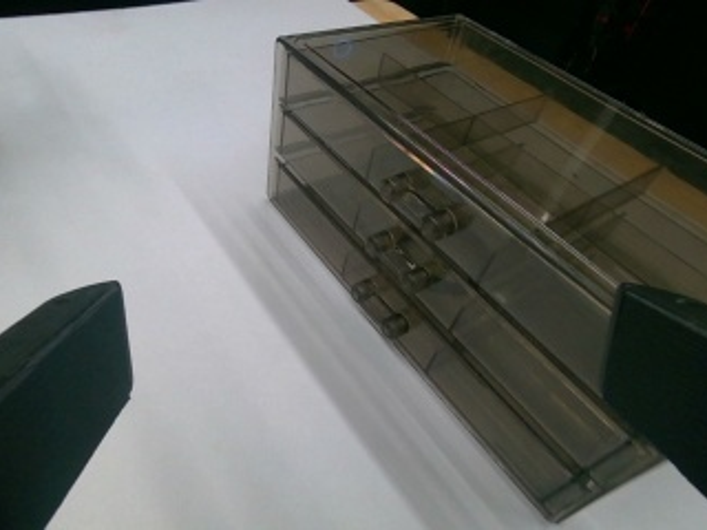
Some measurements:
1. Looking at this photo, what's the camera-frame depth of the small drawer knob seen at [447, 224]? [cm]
approximately 18.6cm
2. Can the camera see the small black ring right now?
no
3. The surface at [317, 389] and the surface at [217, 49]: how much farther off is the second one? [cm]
approximately 21.6cm
